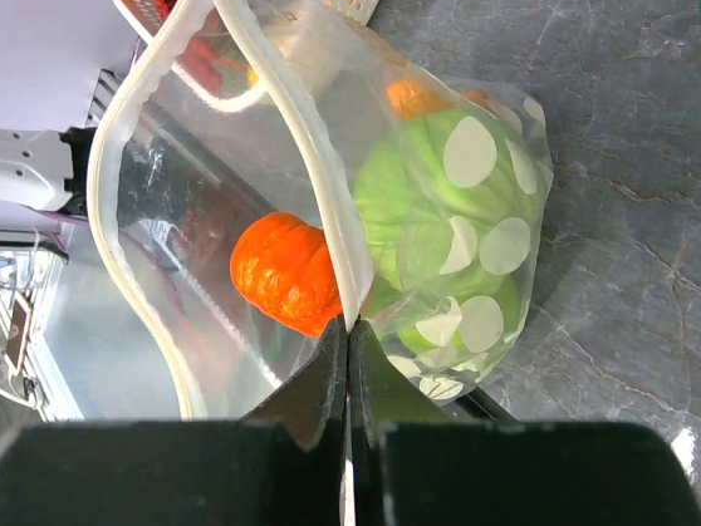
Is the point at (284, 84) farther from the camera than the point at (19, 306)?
No.
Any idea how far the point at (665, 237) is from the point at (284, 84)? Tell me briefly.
Estimated: 25.4 cm.
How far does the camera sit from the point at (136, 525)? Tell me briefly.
Its depth is about 3.0 cm.
